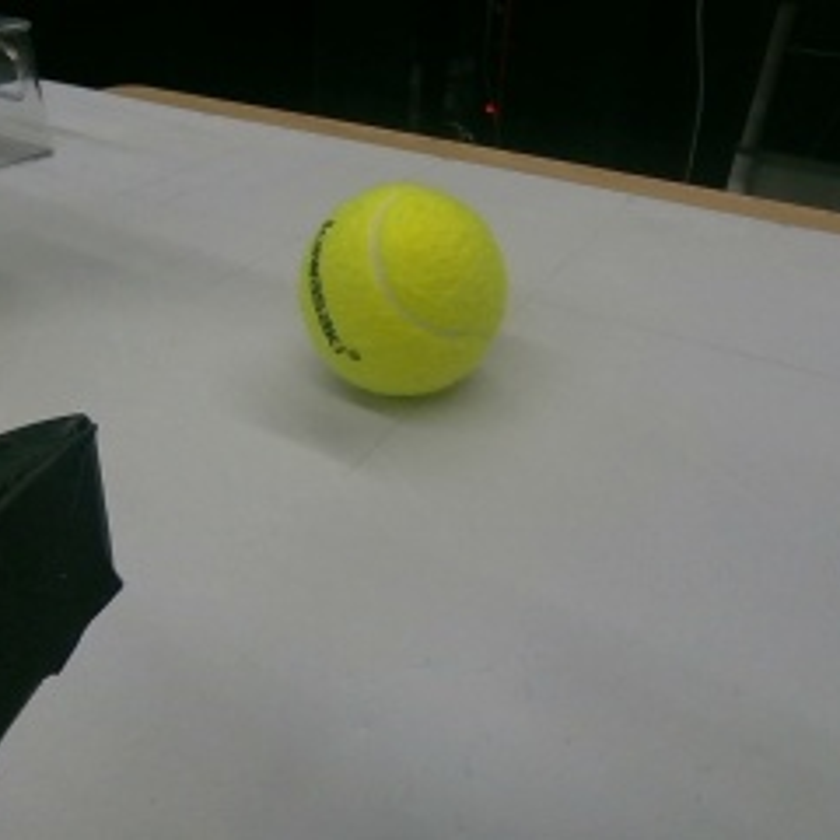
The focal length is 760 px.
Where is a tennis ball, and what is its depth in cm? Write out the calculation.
Pixel: (404, 288)
Edges: (404, 183), (404, 393)
Size in pixels = 393 − 183 = 210 px
Real size ≈ 6.2 cm
Distance = focal length × real size ÷ size in pixels = 760 × 6.2 ÷ 210 = 22.4 cm
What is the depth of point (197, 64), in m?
1.281
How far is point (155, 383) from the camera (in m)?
0.259
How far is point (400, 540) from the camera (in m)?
0.202
